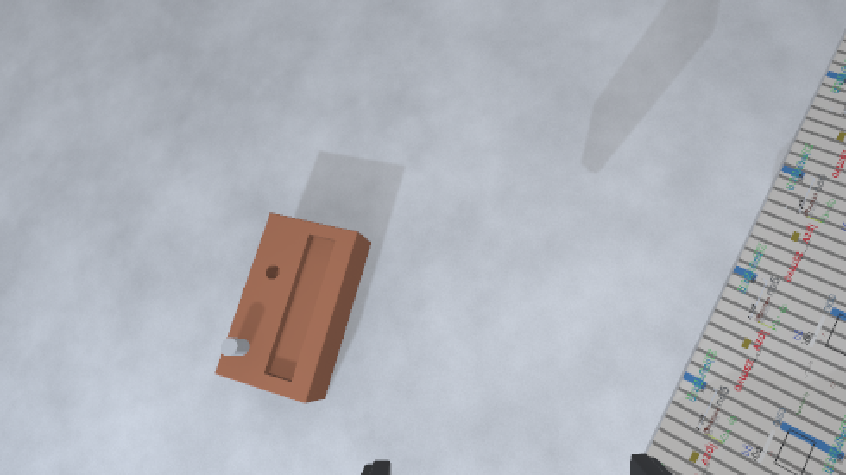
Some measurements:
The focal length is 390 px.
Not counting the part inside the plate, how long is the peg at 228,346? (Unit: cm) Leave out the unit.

1.0

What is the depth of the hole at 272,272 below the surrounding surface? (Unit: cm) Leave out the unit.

0.9

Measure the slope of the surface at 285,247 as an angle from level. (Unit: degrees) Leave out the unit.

0

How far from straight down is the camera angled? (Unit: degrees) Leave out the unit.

21

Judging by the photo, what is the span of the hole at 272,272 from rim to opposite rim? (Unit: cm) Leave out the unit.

0.8

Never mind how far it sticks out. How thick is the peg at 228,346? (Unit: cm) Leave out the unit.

0.9

